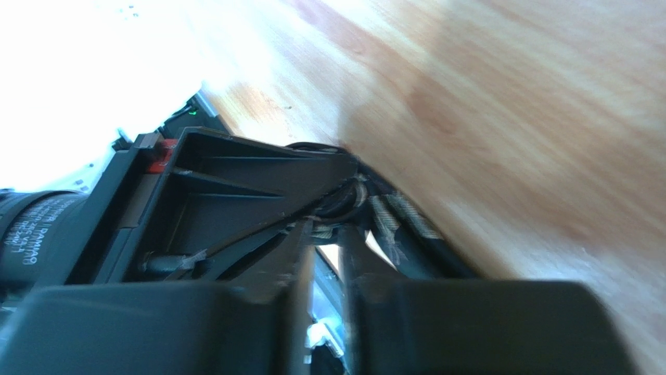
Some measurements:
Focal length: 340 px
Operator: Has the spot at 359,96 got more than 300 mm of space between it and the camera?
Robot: no
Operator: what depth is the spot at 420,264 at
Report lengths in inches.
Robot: approx. 5.1 in
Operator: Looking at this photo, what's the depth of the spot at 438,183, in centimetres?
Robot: approx. 11.5 cm
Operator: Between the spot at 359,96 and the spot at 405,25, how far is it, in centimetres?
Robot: approx. 4.1 cm
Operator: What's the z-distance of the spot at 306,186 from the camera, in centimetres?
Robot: approx. 14.7 cm
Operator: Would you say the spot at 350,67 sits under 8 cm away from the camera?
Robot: no
